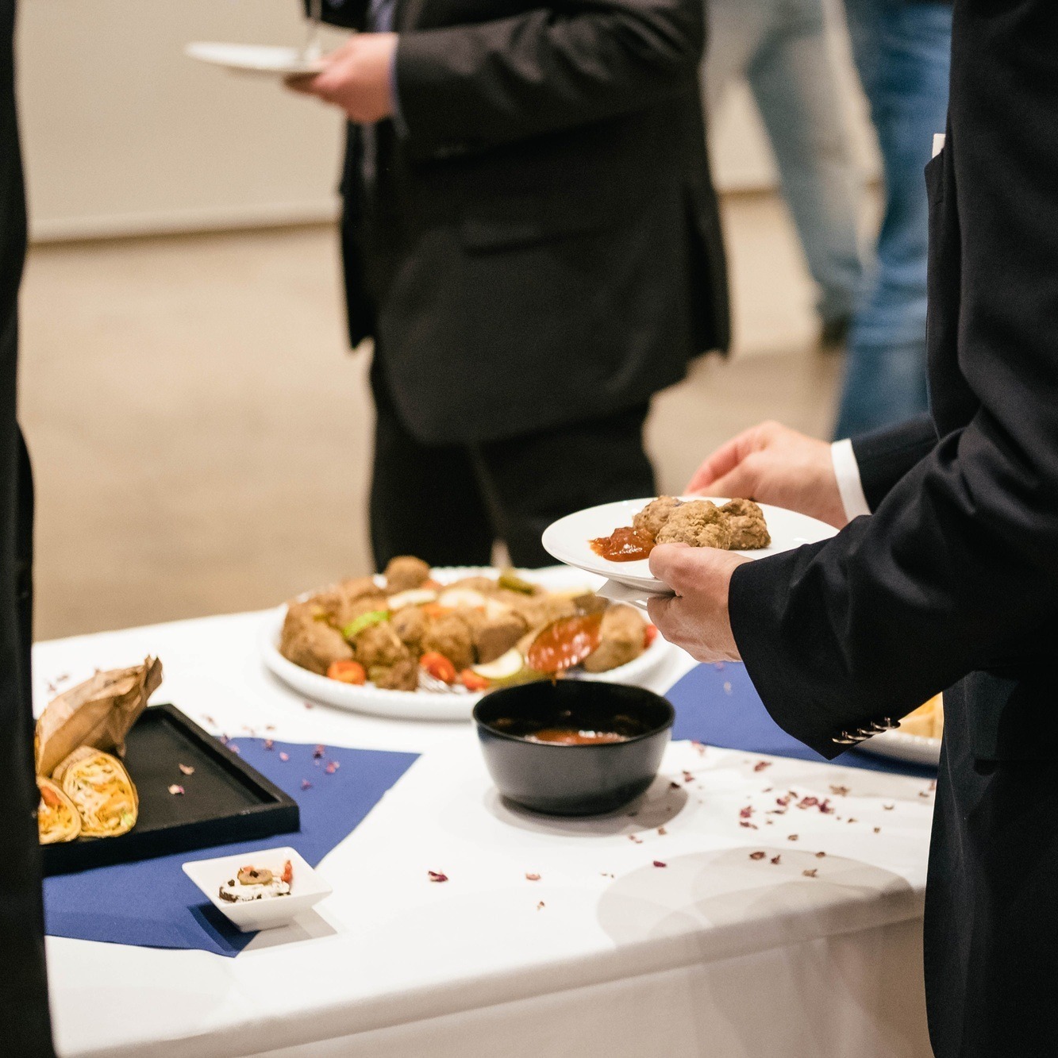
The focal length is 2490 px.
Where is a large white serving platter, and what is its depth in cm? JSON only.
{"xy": [438, 699], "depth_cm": 211.8}
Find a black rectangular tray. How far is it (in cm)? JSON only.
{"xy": [184, 813], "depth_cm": 190.0}
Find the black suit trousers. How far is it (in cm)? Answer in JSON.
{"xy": [495, 485], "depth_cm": 291.8}
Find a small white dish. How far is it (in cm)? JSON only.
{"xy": [638, 572], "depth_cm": 178.8}
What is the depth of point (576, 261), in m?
2.846
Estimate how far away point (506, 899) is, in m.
1.823
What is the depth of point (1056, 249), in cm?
150.4
